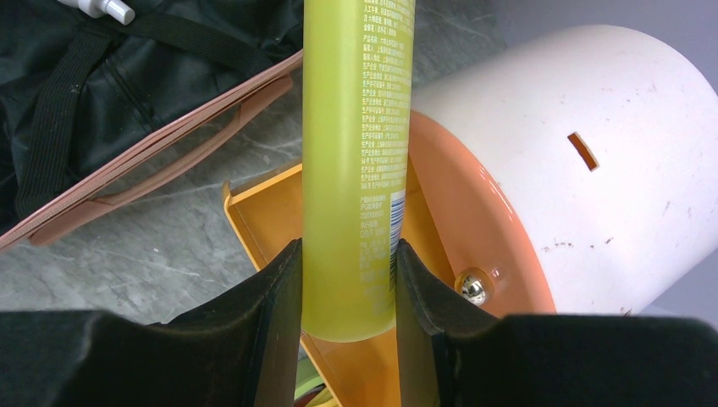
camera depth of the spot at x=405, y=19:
12cm
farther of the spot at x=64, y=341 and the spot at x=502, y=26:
the spot at x=502, y=26
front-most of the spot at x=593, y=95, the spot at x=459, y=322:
the spot at x=459, y=322
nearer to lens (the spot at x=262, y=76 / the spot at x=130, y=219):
the spot at x=262, y=76
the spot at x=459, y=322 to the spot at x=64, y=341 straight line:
6cm
